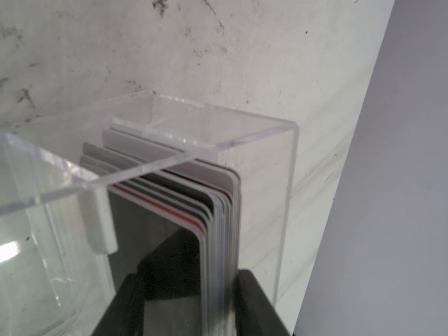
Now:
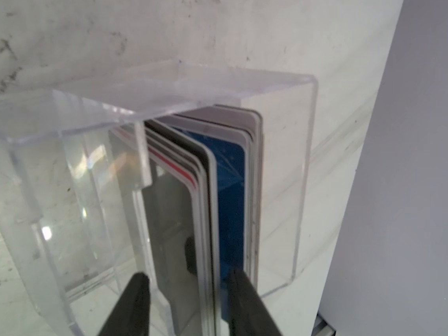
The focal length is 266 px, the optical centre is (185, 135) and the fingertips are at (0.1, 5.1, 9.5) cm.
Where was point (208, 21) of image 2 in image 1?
[215, 68]
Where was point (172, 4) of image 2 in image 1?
[184, 54]
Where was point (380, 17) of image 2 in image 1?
[360, 63]
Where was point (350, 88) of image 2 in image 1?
[332, 126]
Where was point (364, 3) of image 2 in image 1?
[348, 51]
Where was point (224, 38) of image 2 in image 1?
[228, 83]
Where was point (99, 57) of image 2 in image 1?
[112, 104]
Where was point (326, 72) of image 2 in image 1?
[313, 112]
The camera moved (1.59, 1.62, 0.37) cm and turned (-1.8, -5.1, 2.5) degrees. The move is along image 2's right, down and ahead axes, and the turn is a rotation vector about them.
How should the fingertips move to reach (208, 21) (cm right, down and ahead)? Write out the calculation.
In image 1: (215, 68)
Lens distortion: small
With the camera's turn undone = (215, 68) rotated by (1.8, 5.1, -2.5) degrees = (236, 56)
Parallax in y = 56 - 21 = 35 px
Pixels from centre = 56 - 135 = -79 px
Depth = (focal length × move down - pixels from centre × move ahead) / parallax = (266 × 1.62 - (-79) × 0.37) / 35 = (430.92 - (-29.23)) / 35 = 460.15 / 35 = 13.1 cm
Right of the camera ≈ 1.1 cm
Down from the camera ≈ -5.3 cm
From the fingertips = (right, down, depth) - fingertips = (1.1, -5.3, 13.1) - (0.1, 5.1, 9.5) = (1.0, -10.4, 3.6) cm
Between the fingers? no
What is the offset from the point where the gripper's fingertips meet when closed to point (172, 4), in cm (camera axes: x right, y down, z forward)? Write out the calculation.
In image 1: (184, 54)
Lens distortion: small, but non-square pixels can throw off triangulation
Estimated depth ≈ 12.6 cm
Right of the camera ≈ -0.6 cm
Down from the camera ≈ -5.8 cm
From the fingertips = (right, down, depth) - fingertips = (-0.6, -5.8, 12.6) - (0.1, 5.1, 9.5) = (-0.7, -10.9, 3.1) cm
Between the fingers? no
